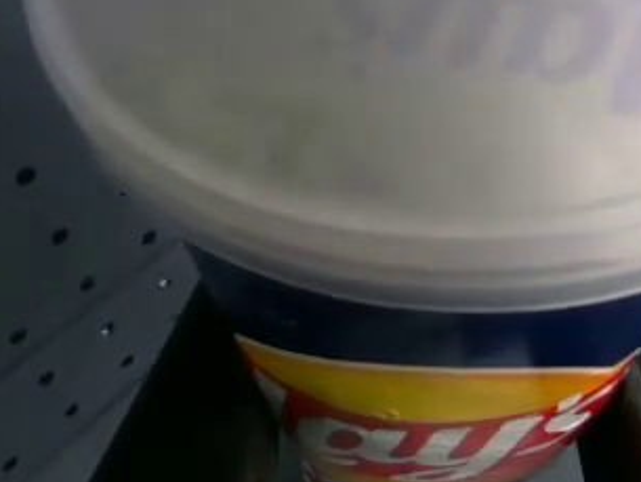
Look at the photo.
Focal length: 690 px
Between the spot at 339,419 and the spot at 1,453, the object deeper in the scene is the spot at 1,453.
The 3D distance between the spot at 339,419 and the spot at 22,295 comes to 18.7 centimetres.
The distance between the lens and the spot at 64,289 is 24.2 centimetres.
Looking through the camera, the spot at 112,264 is about 24.9 centimetres away.
In camera coordinates, the spot at 108,333 has a depth of 26.5 centimetres.
In this image, the depth of the spot at 68,325 is roughly 25.1 centimetres.
